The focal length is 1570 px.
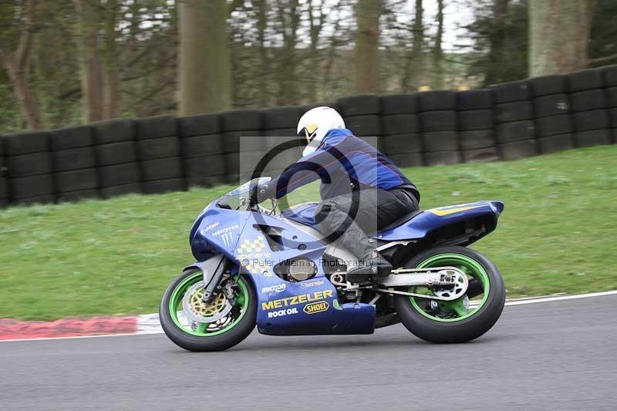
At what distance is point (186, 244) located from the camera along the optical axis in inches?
766

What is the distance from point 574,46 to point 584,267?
13004 millimetres

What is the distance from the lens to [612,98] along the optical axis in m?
25.4

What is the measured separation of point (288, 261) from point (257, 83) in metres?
31.7

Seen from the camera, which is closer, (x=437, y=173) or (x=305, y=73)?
(x=437, y=173)

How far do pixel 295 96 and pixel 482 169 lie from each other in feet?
63.6

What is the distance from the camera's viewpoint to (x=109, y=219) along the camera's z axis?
71.2 feet

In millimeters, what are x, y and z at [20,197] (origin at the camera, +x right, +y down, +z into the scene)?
(-4323, -127, 23531)

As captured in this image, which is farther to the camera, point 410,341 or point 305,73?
point 305,73

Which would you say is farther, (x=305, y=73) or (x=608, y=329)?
(x=305, y=73)

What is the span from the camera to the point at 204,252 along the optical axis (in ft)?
38.7

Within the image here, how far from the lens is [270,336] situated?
12.6 m

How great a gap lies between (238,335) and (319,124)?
1.66m

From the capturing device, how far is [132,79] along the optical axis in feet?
141

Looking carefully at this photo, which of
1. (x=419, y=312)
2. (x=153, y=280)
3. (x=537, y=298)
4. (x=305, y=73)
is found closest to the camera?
(x=419, y=312)

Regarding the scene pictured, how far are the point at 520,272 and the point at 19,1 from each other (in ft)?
73.8

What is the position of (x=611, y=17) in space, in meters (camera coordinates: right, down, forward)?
(8.03, -4.98, 41.50)

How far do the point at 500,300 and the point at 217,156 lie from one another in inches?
546

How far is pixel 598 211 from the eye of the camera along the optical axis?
65.3ft

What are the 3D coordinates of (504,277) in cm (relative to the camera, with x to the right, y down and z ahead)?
(200, 74, 1596)

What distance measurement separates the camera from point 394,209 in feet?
37.1

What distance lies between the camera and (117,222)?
842 inches

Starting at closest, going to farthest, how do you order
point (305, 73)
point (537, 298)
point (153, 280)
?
point (537, 298) → point (153, 280) → point (305, 73)
